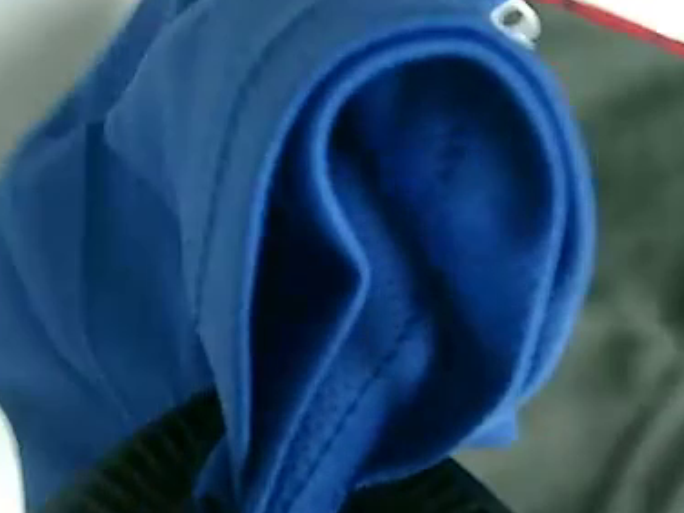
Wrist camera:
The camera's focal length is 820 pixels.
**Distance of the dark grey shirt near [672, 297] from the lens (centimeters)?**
roughly 20.0 centimetres

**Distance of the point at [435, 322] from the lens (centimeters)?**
roughly 10.4 centimetres

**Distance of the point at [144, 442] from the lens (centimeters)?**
roughly 11.1 centimetres

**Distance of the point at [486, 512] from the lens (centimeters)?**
roughly 10.1 centimetres

